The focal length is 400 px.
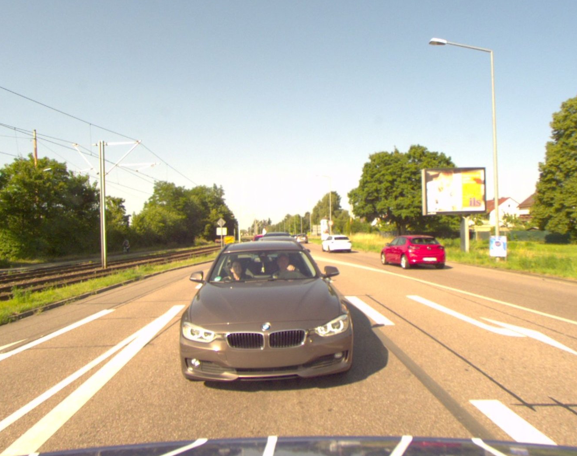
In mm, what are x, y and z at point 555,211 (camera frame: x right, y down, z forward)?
(26209, -1560, 40467)

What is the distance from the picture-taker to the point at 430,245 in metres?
15.5

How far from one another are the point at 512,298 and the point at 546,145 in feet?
136

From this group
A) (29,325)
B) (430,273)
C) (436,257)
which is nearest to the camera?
(29,325)

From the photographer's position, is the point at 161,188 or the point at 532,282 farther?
the point at 161,188

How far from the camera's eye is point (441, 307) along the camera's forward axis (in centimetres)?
878

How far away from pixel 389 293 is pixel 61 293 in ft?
32.6

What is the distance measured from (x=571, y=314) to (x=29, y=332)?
422 inches

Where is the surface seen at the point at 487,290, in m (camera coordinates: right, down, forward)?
(5.57, 1.79, 11.43)

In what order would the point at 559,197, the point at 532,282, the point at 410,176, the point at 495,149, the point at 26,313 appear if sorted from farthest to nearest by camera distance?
the point at 410,176 > the point at 559,197 > the point at 495,149 > the point at 532,282 > the point at 26,313

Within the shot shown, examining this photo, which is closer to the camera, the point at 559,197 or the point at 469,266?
the point at 469,266

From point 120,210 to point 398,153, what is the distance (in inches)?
1782

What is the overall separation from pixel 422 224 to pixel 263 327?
6891 centimetres

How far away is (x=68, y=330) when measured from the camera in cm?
749

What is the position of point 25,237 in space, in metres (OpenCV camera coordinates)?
(-20.83, 0.75, 30.52)

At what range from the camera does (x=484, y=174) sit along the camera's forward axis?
24.7m

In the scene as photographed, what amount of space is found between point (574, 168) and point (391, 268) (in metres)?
31.5

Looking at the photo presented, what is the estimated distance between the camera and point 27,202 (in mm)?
29872

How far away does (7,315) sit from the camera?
8.58 metres

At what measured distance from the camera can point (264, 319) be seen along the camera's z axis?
12.8 feet

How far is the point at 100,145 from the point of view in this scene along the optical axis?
2251 centimetres

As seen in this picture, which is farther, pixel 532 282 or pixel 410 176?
pixel 410 176

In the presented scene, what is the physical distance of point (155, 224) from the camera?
59.4 meters
